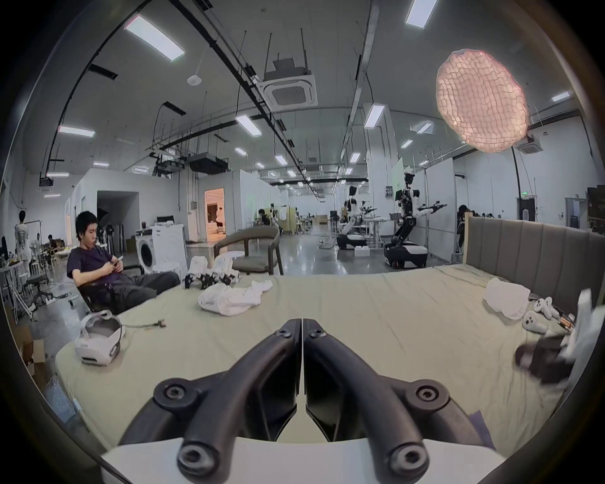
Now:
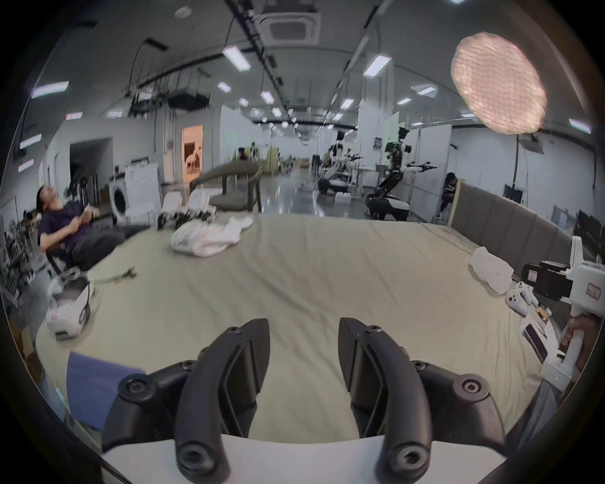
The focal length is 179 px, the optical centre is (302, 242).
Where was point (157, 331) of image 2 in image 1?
[185, 374]
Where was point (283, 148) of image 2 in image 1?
[301, 207]
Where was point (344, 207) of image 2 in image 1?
[364, 260]
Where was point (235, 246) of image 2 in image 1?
[256, 307]
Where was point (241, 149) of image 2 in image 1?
[261, 211]
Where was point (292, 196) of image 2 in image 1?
[314, 252]
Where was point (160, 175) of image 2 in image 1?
[185, 233]
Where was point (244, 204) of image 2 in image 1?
[265, 267]
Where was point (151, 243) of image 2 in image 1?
[179, 300]
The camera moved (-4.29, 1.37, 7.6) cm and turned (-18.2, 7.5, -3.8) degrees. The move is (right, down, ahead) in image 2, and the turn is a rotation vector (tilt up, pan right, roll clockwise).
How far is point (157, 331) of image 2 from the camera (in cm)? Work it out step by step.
In image 1: (185, 374)
Lens distortion: too large to triangulate
Depth ~ 27.5 cm
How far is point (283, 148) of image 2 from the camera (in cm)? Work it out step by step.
In image 1: (301, 207)
Lens distortion: too large to triangulate
Depth ~ 667.5 cm
